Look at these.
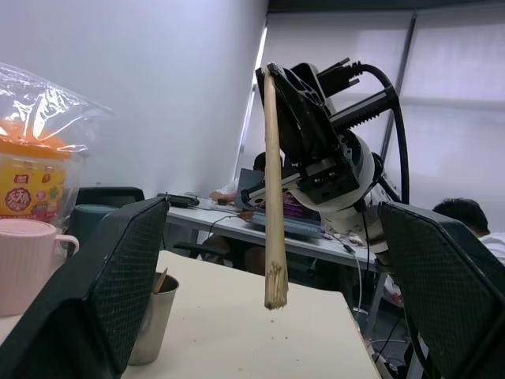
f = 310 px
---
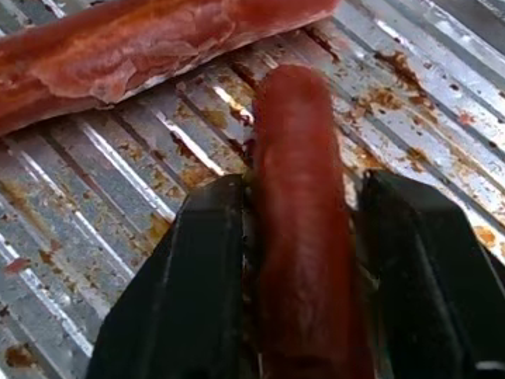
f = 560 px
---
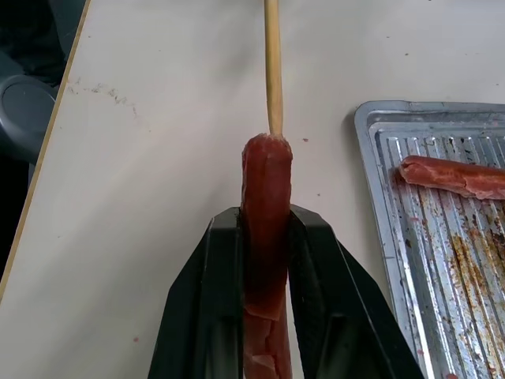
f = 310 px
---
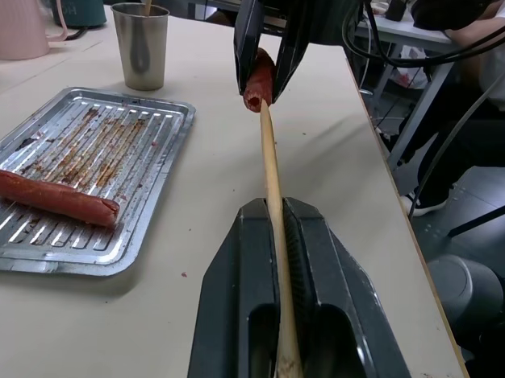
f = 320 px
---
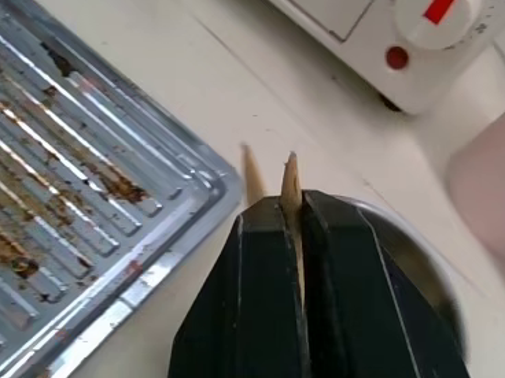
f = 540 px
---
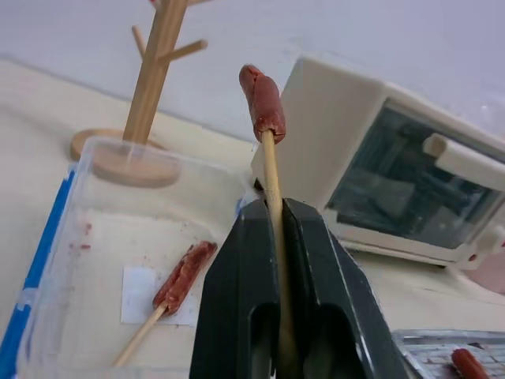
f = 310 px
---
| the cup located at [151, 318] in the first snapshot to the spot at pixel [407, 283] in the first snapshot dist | 30.1 centimetres. |
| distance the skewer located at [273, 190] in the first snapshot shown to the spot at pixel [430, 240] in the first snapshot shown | 4.9 centimetres. |
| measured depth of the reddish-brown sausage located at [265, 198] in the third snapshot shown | 8.3 centimetres. |
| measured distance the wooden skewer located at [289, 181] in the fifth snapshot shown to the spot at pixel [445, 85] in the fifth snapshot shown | 23.0 centimetres. |
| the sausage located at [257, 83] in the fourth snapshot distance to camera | 16.2 centimetres. |
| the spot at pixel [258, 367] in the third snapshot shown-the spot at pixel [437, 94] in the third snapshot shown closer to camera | The spot at pixel [258, 367] in the third snapshot shown. |
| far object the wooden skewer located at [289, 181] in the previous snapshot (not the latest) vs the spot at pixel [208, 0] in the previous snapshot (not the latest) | The spot at pixel [208, 0] in the previous snapshot (not the latest). |
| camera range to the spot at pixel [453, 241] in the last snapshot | 41.6 centimetres. |
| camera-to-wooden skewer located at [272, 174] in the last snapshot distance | 10.5 centimetres. |
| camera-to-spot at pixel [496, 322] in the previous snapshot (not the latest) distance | 27.3 centimetres. |
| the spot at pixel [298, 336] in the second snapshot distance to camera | 8.1 centimetres. |
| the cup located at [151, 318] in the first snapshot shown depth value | 32.5 centimetres. |
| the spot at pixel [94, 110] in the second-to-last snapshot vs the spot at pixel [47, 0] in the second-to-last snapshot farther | The spot at pixel [47, 0] in the second-to-last snapshot. |
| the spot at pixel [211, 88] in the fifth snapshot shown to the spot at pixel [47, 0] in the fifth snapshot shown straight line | 9.9 centimetres. |
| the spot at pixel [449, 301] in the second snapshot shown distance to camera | 6.3 centimetres. |
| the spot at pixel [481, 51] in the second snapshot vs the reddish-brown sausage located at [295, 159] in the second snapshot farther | The spot at pixel [481, 51] in the second snapshot. |
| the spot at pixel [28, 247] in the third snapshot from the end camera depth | 18.6 centimetres. |
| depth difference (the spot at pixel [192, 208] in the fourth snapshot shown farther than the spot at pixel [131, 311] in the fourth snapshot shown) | 6.9 centimetres. |
